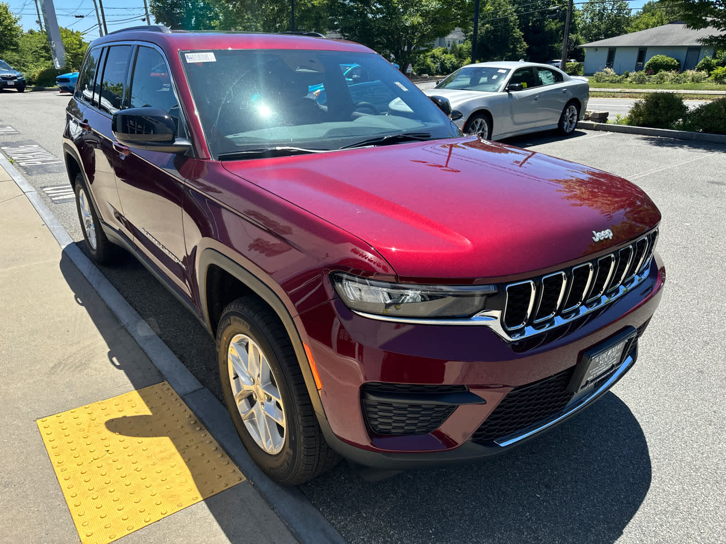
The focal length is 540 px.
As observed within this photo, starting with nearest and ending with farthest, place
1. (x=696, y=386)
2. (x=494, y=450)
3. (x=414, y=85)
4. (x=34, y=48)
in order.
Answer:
1. (x=494, y=450)
2. (x=696, y=386)
3. (x=414, y=85)
4. (x=34, y=48)

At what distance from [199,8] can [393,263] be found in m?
69.8

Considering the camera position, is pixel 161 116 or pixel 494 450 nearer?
pixel 494 450

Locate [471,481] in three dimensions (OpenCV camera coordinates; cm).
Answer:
(49, 95, 244)

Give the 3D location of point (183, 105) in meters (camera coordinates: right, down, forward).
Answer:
(-0.89, -0.82, 2.64)

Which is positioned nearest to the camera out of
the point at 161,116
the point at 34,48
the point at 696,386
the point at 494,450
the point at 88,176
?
the point at 494,450

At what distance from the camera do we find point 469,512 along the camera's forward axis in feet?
7.41

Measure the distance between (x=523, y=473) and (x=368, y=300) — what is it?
1.34m

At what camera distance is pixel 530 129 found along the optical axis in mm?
10547

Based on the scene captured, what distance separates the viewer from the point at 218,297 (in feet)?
8.57

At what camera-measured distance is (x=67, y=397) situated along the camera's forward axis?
3.05 meters

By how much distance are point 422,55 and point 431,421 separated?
5023 cm

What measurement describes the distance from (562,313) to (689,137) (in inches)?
434

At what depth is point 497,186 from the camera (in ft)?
7.36

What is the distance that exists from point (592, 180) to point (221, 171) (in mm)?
1703

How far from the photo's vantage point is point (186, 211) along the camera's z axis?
2602 millimetres

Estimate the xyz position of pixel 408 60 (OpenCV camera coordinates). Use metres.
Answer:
(3.94, -18.28, 46.22)

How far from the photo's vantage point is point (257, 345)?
2.13 metres

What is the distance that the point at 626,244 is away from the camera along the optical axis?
215cm

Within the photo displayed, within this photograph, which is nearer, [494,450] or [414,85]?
[494,450]

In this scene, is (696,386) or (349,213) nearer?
(349,213)

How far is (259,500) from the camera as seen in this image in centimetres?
232

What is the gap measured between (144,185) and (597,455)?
2.81 m
